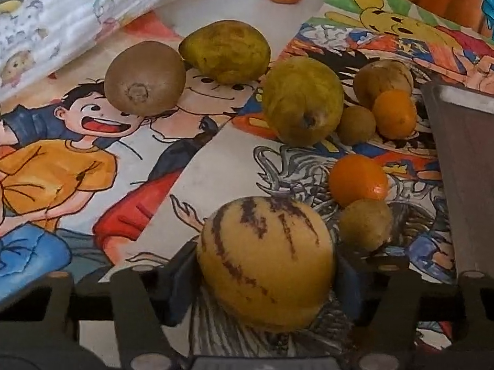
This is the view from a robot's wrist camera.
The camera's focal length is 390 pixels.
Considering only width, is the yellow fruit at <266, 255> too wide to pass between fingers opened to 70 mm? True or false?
false
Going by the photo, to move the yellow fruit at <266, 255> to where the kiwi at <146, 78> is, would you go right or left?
left
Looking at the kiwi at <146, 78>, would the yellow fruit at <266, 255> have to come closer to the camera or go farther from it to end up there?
farther
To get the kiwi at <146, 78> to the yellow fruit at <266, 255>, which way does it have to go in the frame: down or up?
down
